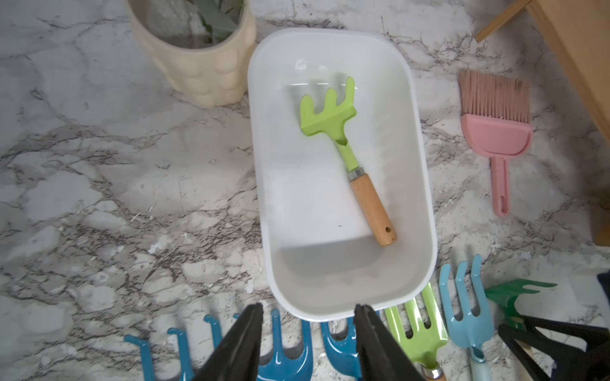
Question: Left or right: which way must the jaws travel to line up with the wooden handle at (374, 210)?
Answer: Right

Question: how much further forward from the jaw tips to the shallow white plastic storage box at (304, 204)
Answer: 15.2 cm

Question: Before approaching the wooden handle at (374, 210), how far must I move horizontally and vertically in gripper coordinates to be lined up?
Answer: 7.4 cm right / 3.4 cm down

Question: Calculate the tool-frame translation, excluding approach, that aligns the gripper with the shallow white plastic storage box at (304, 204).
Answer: 0.4 cm left / 3.3 cm down

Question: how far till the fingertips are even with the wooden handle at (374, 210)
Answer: 14.3 cm

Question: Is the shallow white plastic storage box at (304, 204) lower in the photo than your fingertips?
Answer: No

